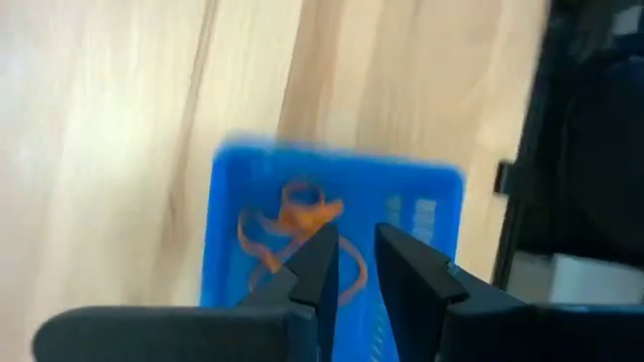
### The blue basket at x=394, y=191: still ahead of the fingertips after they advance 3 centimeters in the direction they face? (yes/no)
Yes

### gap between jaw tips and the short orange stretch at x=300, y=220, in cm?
Looks like 7.2 centimeters.

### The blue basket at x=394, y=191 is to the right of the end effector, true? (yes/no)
Yes

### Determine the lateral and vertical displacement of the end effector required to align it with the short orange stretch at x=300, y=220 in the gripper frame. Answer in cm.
The gripper should go 2.4 centimeters left and 2.4 centimeters down.

